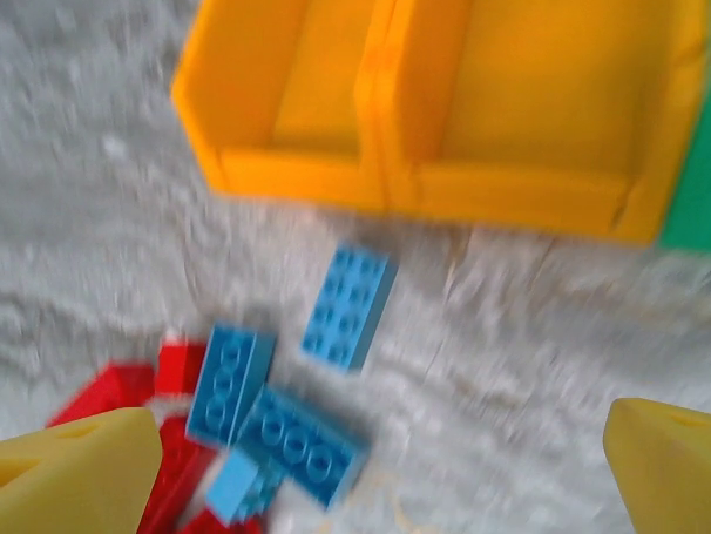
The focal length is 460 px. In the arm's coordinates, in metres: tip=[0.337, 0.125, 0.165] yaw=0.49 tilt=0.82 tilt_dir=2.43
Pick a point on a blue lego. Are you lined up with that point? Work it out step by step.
Blue lego: pixel (353, 296)
Where the gripper would land if it went straight down: (489, 408)
Offset right in the image ≈ -0.063 m
Offset up in the image ≈ 0.058 m
Image right, in the arm's axes = (cos(yaw), sin(yaw)) = (cos(0.49), sin(0.49)) = (0.882, 0.471)
Image up, in the arm's axes = (-sin(yaw), cos(yaw)) = (-0.471, 0.882)
Move = offset right × image right + offset up × image up = -0.063 × (0.882, 0.471) + 0.058 × (-0.471, 0.882) = (-0.083, 0.021) m
New position = tip + move = (0.337, 0.125) + (-0.083, 0.021) = (0.254, 0.146) m
Distance to move = √((-0.083)² + 0.021²) = 0.086 m
Lined up (within 0.02 m)? 0.086 ≥ 0.02, so no
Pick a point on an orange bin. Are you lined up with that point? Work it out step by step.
Orange bin: pixel (530, 99)
Where the gripper would land if it went straight down: (489, 408)
Offset right in the image ≈ 0.039 m
Offset up in the image ≈ 0.160 m
Image right, in the arm's axes = (cos(yaw), sin(yaw)) = (cos(0.49), sin(0.49)) = (0.882, 0.471)
Image up, in the arm's axes = (-sin(yaw), cos(yaw)) = (-0.471, 0.882)
Move = offset right × image right + offset up × image up = 0.039 × (0.882, 0.471) + 0.160 × (-0.471, 0.882) = (-0.041, 0.159) m
New position = tip + move = (0.337, 0.125) + (-0.041, 0.159) = (0.296, 0.284) m
Distance to move = √((-0.041)² + 0.159²) = 0.164 m
Lined up (within 0.02 m)? 0.164 ≥ 0.02, so no
